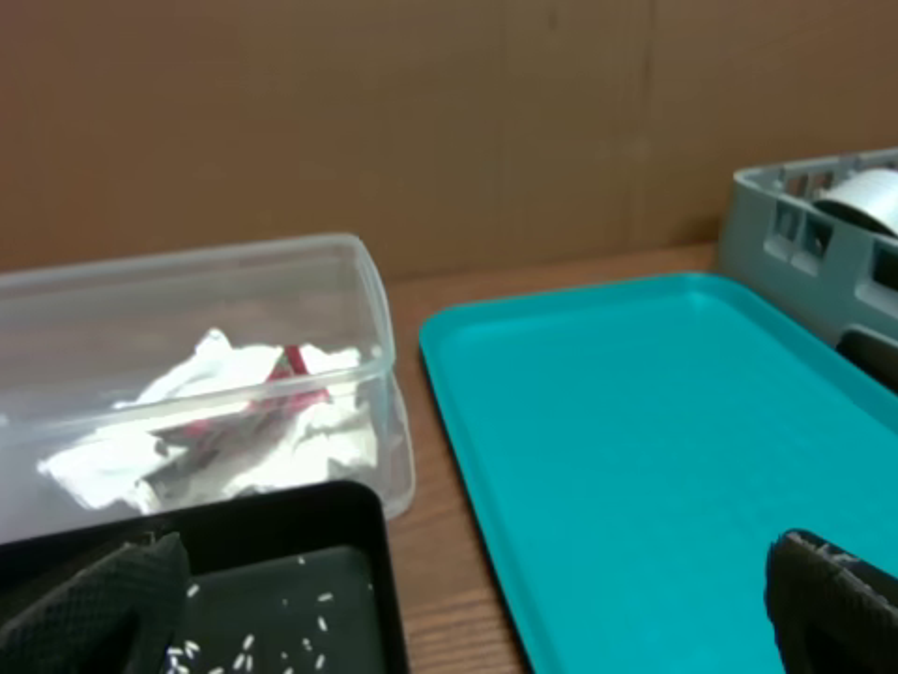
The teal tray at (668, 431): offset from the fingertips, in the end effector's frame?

right 12.7 cm, down 16.5 cm, forward 27.1 cm

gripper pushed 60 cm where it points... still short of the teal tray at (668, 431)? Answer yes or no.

no

